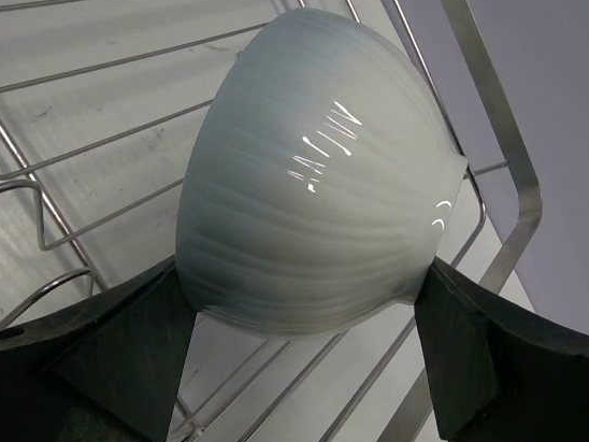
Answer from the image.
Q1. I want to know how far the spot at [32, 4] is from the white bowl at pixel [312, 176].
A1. 0.182 metres

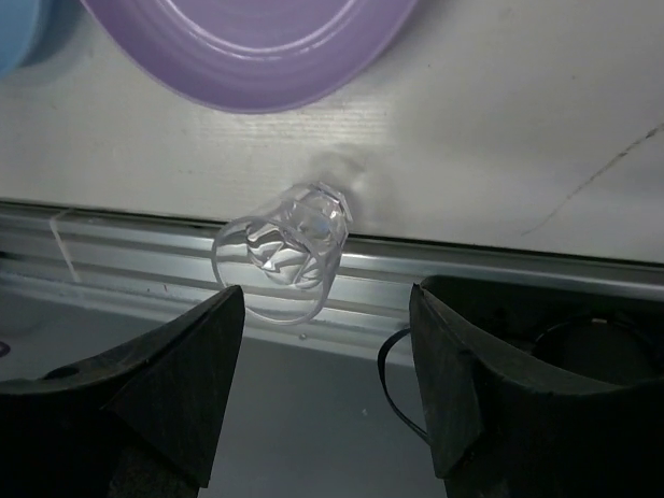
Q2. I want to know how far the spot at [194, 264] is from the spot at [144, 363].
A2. 0.254 metres

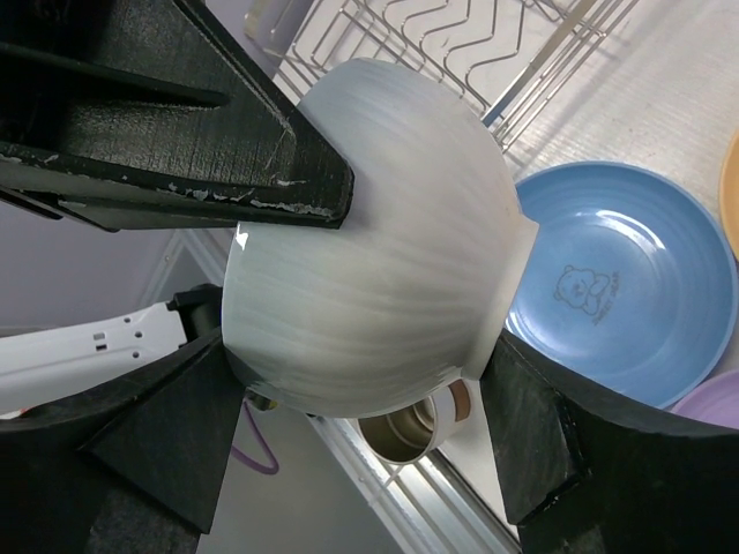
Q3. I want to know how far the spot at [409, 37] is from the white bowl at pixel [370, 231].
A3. 0.464 metres

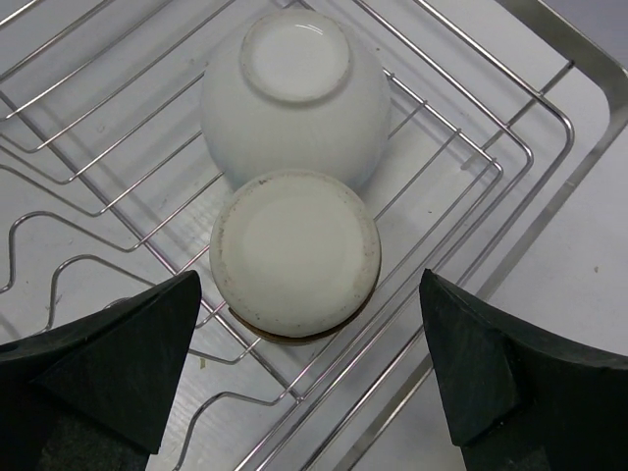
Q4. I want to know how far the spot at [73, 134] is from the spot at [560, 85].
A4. 0.360 metres

